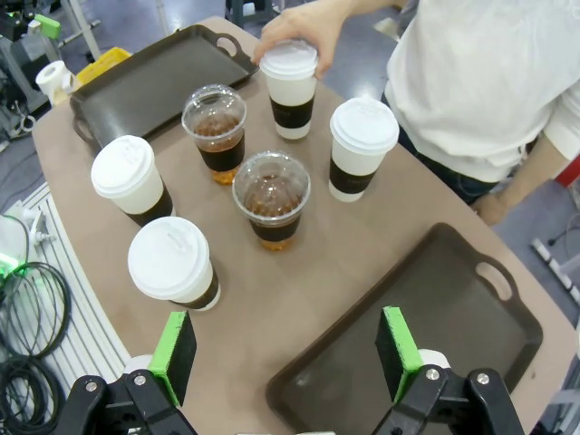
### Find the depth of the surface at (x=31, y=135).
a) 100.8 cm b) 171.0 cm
b)

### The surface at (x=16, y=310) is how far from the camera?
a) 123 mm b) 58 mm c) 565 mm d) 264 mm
c)

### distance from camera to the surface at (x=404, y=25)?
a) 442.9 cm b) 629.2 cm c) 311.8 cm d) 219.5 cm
d)

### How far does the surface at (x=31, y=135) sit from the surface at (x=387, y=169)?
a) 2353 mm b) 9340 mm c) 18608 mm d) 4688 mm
a)

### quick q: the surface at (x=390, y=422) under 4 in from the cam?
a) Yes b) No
a)

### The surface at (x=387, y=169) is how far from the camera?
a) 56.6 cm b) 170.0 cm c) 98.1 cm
a)

